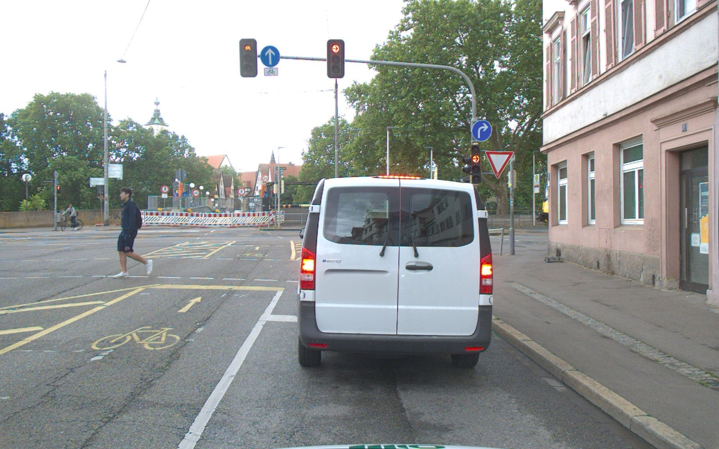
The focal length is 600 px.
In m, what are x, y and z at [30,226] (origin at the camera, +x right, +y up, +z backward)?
(-24.58, -0.37, -44.46)

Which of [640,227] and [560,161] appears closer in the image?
[640,227]

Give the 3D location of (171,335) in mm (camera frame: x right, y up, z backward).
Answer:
(-2429, -1365, -7567)

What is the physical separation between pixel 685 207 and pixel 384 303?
8334mm

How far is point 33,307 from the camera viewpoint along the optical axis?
370 inches

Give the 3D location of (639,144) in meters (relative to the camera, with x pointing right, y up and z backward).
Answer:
(5.99, 1.58, -13.21)

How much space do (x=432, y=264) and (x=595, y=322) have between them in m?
4.26

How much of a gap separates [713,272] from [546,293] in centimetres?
285

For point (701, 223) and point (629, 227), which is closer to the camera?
point (701, 223)

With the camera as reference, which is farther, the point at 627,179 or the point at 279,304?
the point at 627,179

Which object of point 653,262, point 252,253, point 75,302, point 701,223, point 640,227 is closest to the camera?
point 75,302

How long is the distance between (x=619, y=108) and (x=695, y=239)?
3.88m

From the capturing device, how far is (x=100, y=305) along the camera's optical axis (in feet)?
31.5

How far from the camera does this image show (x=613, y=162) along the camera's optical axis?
14.1m

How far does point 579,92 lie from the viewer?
16.0 m

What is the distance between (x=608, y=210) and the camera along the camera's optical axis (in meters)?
14.5

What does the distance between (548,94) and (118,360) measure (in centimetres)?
1616

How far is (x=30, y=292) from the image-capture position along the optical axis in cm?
1102

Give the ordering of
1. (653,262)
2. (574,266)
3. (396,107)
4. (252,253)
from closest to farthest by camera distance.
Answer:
(653,262) < (574,266) < (252,253) < (396,107)

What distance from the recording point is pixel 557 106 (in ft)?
59.1

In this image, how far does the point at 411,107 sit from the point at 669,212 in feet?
102

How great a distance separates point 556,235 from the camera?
18.7 m

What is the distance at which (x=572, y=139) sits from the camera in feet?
55.5
